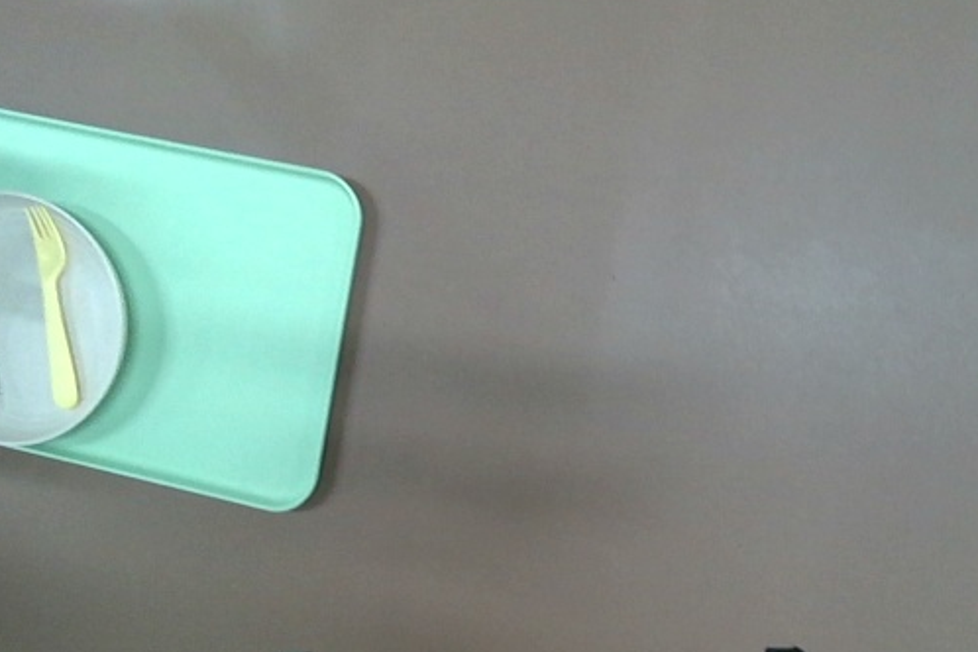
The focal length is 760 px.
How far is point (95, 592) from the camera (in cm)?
63.5
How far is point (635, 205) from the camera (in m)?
0.56
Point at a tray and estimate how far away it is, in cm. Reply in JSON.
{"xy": [217, 346], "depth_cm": 60.1}
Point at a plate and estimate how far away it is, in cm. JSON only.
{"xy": [87, 334], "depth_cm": 59.9}
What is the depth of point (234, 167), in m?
0.59
